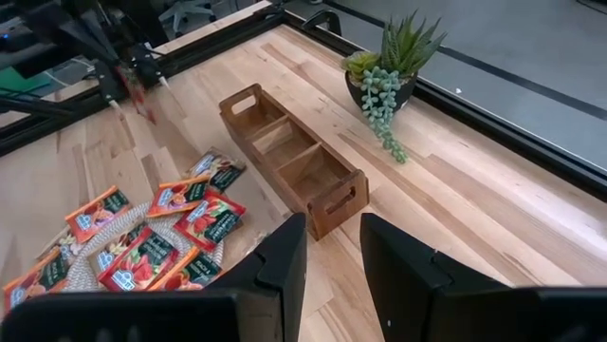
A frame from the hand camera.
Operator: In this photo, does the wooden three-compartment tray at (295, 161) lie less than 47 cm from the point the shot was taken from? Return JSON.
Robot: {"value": true}
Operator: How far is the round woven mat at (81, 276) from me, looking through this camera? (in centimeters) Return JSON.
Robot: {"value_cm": 35.9}
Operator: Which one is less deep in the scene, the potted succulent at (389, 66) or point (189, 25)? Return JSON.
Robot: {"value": "potted succulent at (389, 66)"}
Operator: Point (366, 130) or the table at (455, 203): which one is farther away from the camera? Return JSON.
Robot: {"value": "point (366, 130)"}
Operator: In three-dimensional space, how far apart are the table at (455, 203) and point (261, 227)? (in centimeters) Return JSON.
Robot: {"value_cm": 22.7}
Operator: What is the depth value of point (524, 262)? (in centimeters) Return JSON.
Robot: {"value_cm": 29.1}
